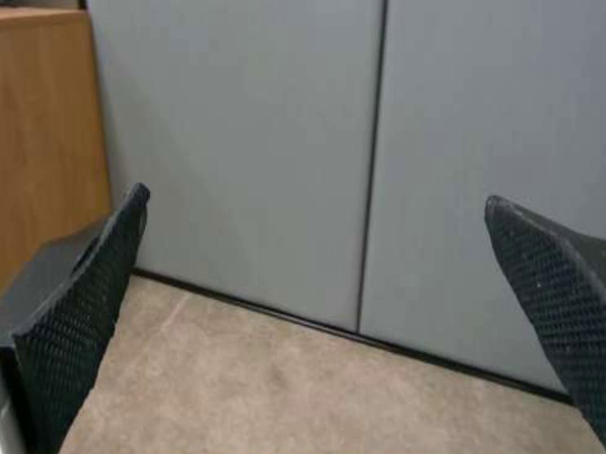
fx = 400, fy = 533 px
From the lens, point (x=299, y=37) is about 64 cm away.
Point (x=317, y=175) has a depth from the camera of 71 cm.
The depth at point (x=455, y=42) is 59 cm.
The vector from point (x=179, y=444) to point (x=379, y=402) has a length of 32 cm.
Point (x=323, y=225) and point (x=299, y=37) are 25 cm apart.
